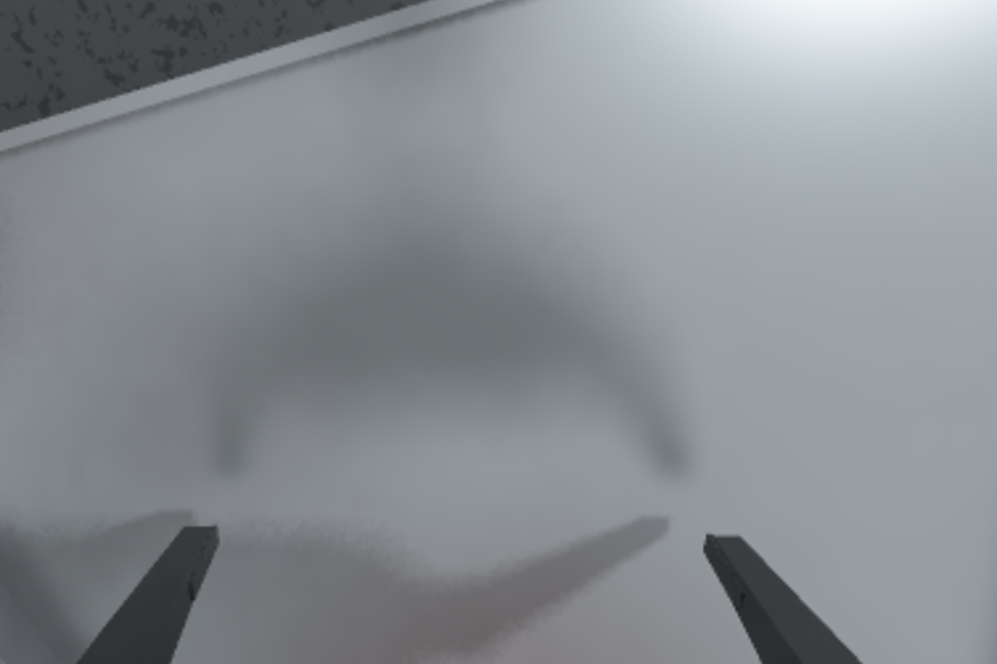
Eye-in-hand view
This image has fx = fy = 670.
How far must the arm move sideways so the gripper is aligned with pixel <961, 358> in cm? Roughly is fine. right by 11 cm
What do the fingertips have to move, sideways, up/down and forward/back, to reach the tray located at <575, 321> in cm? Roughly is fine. right by 2 cm, up by 5 cm and forward by 1 cm
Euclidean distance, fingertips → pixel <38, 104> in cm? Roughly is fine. 12 cm
